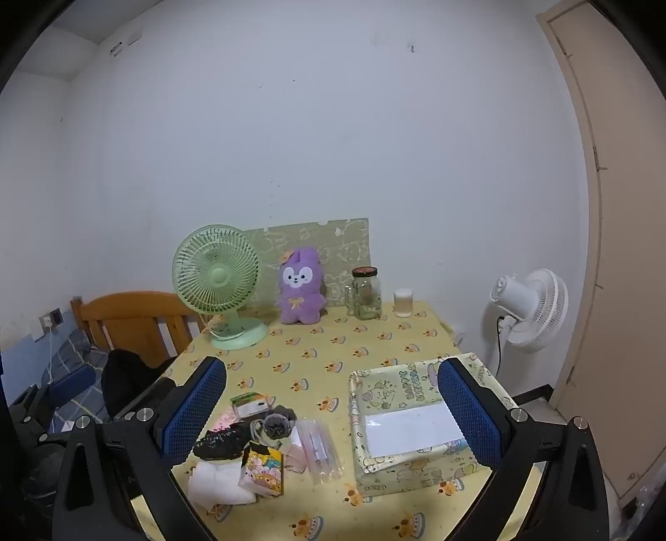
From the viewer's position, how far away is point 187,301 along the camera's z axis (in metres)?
0.522

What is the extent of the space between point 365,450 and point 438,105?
0.916m

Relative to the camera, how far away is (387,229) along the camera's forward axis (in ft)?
2.501

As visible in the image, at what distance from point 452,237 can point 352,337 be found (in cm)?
46.6

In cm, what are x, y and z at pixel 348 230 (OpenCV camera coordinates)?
(5.3, -17.1, 76.7)

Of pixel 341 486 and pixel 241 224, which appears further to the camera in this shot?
pixel 241 224

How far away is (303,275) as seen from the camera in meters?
0.726

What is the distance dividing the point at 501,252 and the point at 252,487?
961mm

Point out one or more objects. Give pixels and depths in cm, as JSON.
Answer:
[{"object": "tabletop", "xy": [375, 346], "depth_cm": 58.4}]

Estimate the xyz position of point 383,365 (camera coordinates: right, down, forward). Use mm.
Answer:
(107, 162, 503)

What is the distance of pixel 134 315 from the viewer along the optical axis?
2.748 feet

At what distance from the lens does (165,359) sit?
35.65 inches

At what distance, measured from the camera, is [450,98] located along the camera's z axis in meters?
0.616

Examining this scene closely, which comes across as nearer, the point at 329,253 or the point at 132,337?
the point at 329,253

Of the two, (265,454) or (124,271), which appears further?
(124,271)

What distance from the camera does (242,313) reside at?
2.722 ft

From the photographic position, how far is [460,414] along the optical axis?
0.267ft

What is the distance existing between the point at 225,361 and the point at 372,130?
76.8cm
